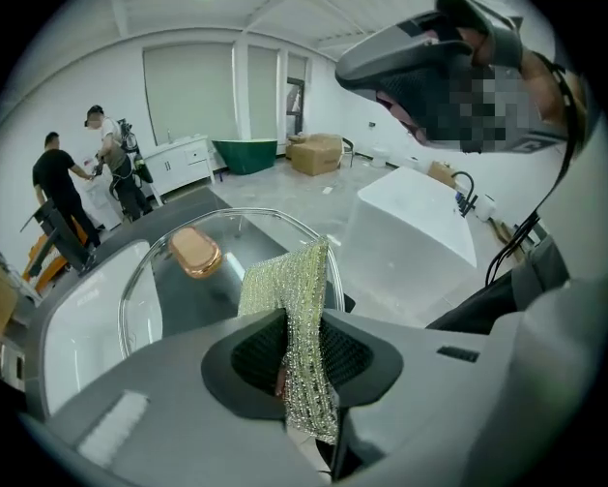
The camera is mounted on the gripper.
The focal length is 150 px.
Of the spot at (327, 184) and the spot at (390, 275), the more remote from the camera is the spot at (327, 184).
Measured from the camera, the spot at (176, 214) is 0.28 meters away.
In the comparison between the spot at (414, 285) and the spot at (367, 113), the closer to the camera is the spot at (414, 285).
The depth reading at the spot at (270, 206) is 1.70 meters.
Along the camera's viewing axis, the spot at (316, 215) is 1.63 meters out.
